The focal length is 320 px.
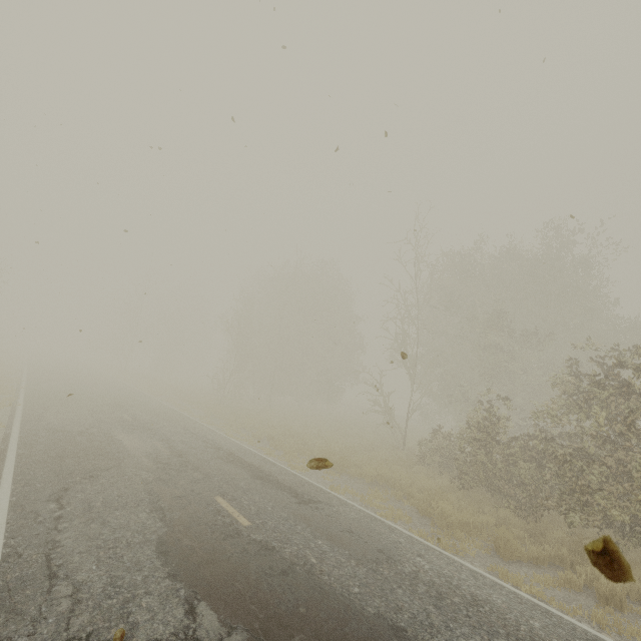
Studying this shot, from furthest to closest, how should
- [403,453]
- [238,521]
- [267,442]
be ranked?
[403,453] → [267,442] → [238,521]

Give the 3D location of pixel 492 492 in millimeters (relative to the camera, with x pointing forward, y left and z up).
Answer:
(11367, -6092, -6092)

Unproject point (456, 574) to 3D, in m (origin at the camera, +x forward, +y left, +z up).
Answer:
(5.98, -2.53, -4.73)

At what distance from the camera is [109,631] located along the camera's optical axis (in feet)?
11.4

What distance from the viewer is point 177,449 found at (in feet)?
35.2

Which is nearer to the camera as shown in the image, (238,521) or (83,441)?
(238,521)

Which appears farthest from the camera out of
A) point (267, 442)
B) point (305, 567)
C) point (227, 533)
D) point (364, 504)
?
point (267, 442)

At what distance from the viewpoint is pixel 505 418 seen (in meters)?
11.7

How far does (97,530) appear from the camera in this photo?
533cm

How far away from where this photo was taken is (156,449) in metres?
10.3

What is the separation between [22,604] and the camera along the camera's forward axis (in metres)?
3.69

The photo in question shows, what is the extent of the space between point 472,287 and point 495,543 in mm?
15883

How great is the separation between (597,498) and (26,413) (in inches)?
732

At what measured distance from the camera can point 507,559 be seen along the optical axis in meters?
7.35

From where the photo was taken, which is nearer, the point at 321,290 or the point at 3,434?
the point at 3,434

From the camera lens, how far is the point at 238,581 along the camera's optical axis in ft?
15.1

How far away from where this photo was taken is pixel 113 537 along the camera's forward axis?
205 inches

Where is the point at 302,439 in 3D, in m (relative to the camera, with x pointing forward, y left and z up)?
(15.33, 0.84, -5.68)

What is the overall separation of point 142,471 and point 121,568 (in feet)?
13.5

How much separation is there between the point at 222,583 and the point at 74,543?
8.01 feet

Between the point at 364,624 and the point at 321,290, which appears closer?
the point at 364,624
